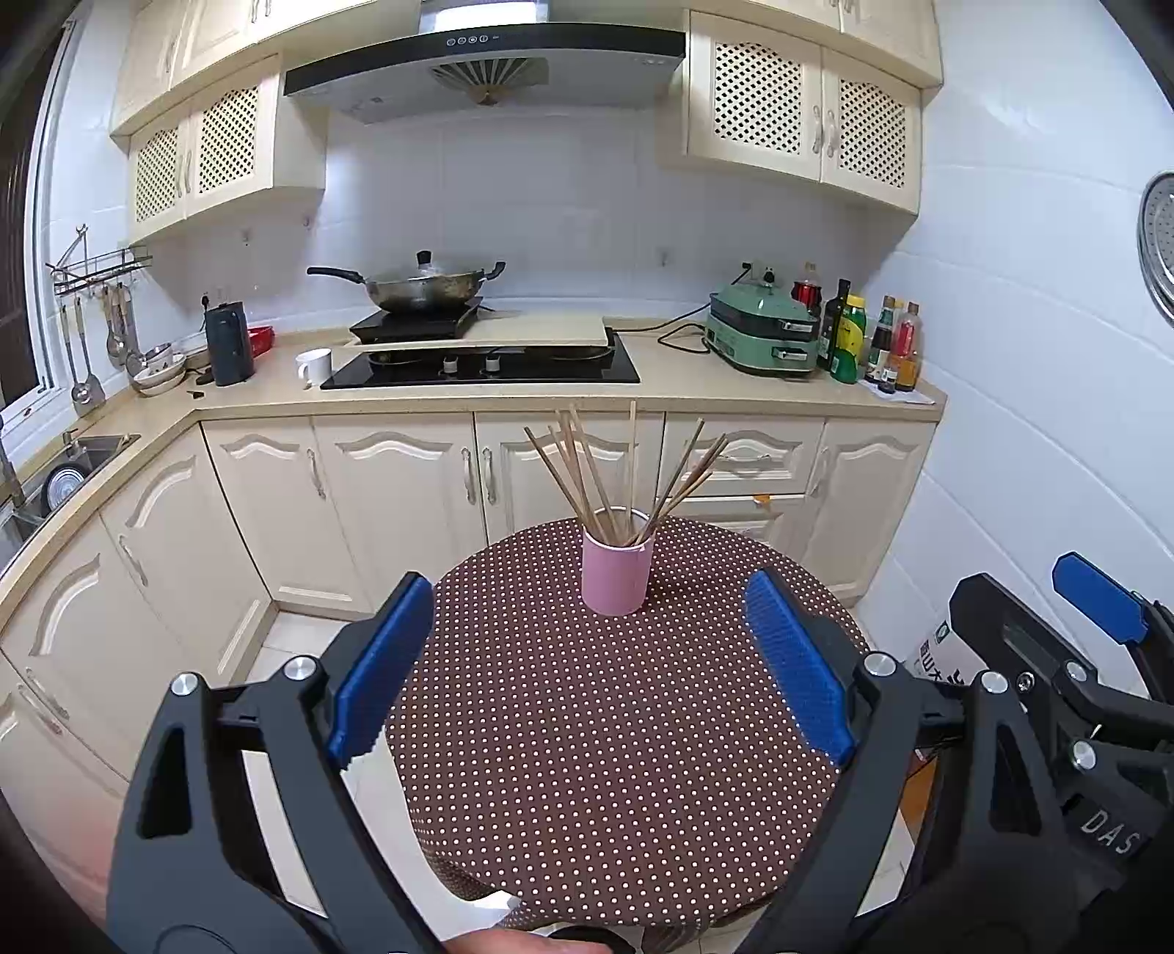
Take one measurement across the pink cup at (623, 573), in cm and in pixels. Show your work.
Physical size ≈ 7.5 cm
Edges: (582, 570), (649, 575)
Size in the image = sqrt((649 - 582)^2 + (575 - 570)^2) = 67 px
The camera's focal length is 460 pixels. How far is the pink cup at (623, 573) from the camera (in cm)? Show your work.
Depth = focal length * physical size / size in the image = 460 * 7.5 / 67 = 51.5 cm
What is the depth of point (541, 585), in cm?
55.7
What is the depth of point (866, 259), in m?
1.242
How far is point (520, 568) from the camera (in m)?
0.583
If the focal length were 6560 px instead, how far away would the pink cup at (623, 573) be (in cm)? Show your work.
Depth = focal length * physical size / size in the image = 6560 * 7.5 / 67 = 734.3 cm
